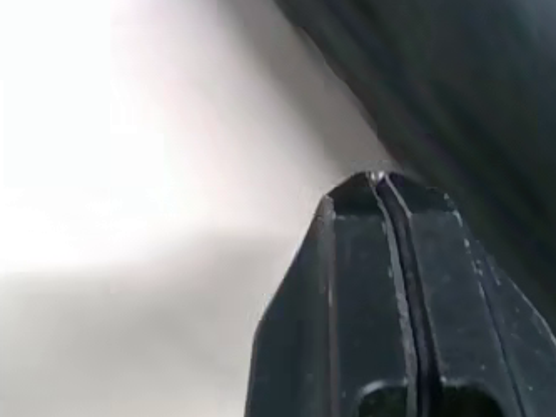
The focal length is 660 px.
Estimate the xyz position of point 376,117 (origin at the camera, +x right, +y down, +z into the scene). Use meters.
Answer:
(0.020, -0.018, 0.131)

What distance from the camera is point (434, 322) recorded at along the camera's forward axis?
0.207ft

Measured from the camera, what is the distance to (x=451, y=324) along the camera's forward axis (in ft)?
0.207

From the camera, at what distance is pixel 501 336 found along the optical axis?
2.48 inches

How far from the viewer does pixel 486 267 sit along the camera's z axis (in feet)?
0.234

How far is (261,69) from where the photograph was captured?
0.144 meters

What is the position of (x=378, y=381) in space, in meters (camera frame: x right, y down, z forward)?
(0.009, 0.015, 0.058)

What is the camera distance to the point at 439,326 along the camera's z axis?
6.3 centimetres

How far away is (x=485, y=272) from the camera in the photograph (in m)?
0.070

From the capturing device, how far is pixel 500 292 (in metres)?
0.068

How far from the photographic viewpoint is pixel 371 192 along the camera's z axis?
8.2 centimetres
